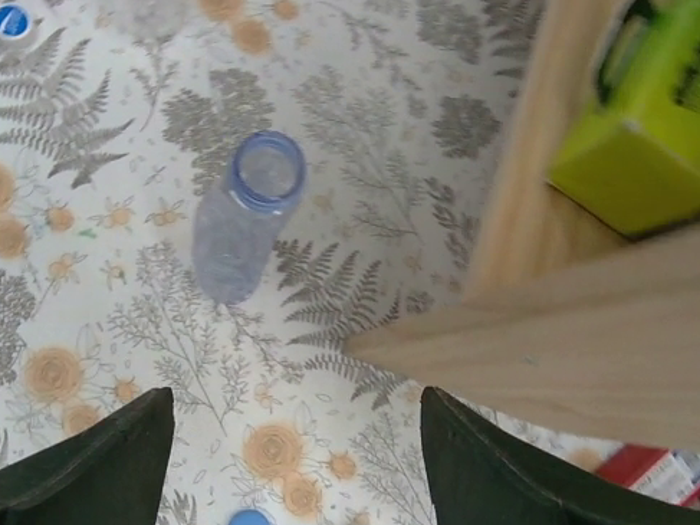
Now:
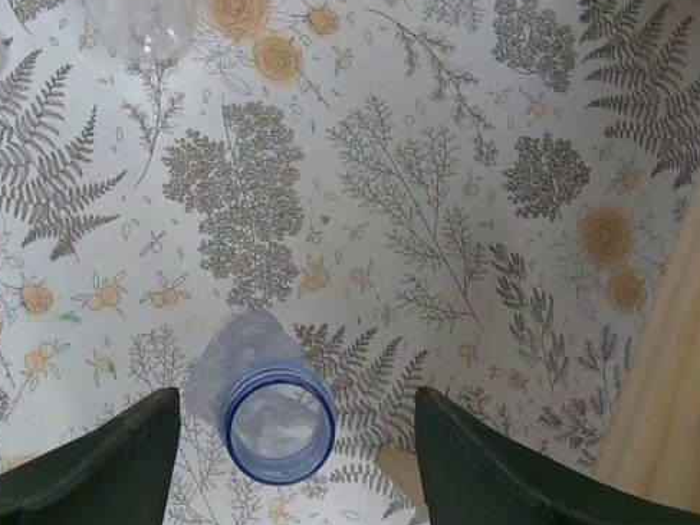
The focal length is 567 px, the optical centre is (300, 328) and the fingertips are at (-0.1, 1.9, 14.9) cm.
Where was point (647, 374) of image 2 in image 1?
[505, 163]
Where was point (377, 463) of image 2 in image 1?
[343, 354]
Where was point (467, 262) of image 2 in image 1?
[408, 192]
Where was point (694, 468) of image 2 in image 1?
[541, 211]
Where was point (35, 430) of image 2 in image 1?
[57, 327]
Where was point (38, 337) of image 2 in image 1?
[60, 249]
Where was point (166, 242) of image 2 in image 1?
[165, 174]
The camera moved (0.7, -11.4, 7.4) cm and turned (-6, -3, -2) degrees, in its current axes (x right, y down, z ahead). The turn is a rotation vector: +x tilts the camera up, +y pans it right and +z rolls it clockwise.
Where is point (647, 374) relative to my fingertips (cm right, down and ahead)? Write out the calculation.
In image 1: (505, 163)
Lens distortion: small
Corrected for the turn = (505, 163) rotated by (6, 3, 2) degrees = (555, 100)
Parallax in y = 100 - 374 = -274 px
Pixels from centre = 100 - 328 = -228 px
Depth = (focal length × move down - pixels from centre × move ahead) / parallax = (567 × (-11.4) - (-228) × 7.4) / (-274) = (-6463.8 - (-1687.2)) / (-274) = -4776.6 / (-274) = 17.4 cm
Right of the camera ≈ 10.8 cm
Down from the camera ≈ 1.4 cm
From the fingertips = (right, down, depth) - fingertips = (10.8, 1.4, 17.4) - (-0.1, 1.9, 14.9) = (10.9, -0.5, 2.5) cm
Between the fingers? no
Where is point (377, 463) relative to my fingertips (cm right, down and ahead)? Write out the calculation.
In image 1: (343, 354)
Lens distortion: small
Corrected for the turn = (343, 354) rotated by (6, 3, 2) degrees = (373, 297)
Parallax in y = 297 - 463 = -166 px
Pixels from centre = 297 - 328 = -31 px
Depth = (focal length × move down - pixels from centre × move ahead) / parallax = (567 × (-11.4) - (-31) × 7.4) / (-166) = (-6463.8 - (-229.4)) / (-166) = -6234.4 / (-166) = 37.6 cm
Right of the camera = (x - centre x) × depth / focal length = (377 - 300) × 37.6 / 567 = 5.1 cm
Down from the camera = (y - centre y) × depth / focal length = (463 - 328) × 37.6 / 567 = 9.0 cm
From the fingertips = (right, down, depth) - fingertips = (5.1, 9.0, 37.6) - (-0.1, 1.9, 14.9) = (5.2, 7.1, 22.7) cm
Between the fingers? no
